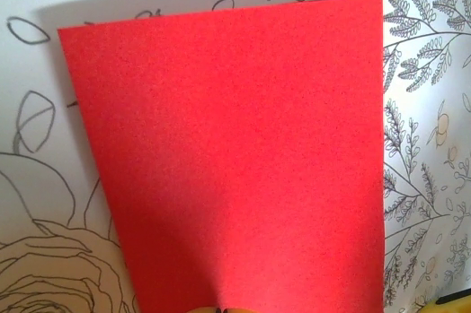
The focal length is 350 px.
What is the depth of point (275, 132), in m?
0.090
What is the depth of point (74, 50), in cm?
6.0
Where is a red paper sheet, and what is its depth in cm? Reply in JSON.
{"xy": [233, 122], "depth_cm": 8.2}
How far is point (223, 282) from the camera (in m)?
0.092
